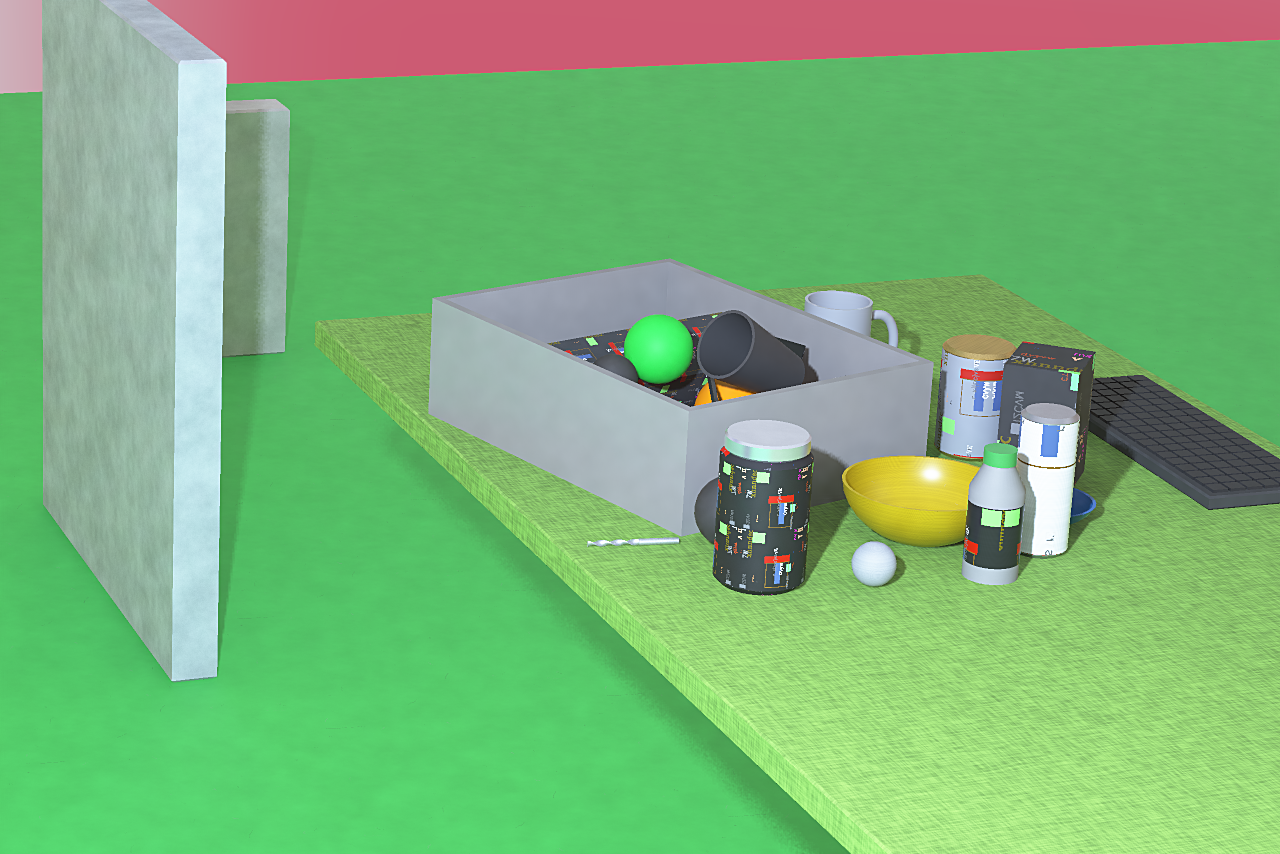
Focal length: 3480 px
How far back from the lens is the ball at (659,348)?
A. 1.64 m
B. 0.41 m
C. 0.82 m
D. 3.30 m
D
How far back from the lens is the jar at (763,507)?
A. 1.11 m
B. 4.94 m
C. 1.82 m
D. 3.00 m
D
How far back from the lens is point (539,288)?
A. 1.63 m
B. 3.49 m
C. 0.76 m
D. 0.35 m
B
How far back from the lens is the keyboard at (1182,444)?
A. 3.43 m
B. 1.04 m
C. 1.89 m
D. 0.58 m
A
